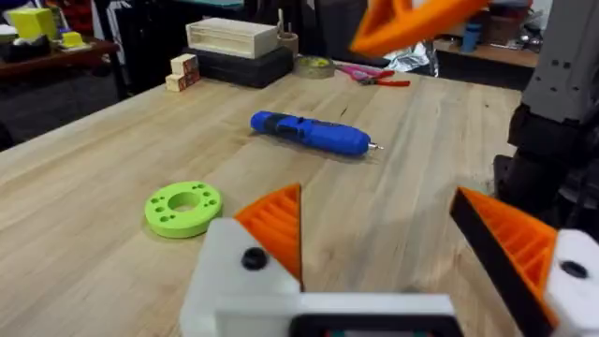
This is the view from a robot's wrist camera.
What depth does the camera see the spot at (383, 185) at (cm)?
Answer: 48.7 cm
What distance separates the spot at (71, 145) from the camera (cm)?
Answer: 54.3 cm
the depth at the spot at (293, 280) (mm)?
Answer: 131 mm
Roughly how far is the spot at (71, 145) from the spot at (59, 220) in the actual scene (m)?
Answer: 0.190 m
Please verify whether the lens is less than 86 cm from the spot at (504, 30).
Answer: No
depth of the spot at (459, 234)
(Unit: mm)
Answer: 410 mm
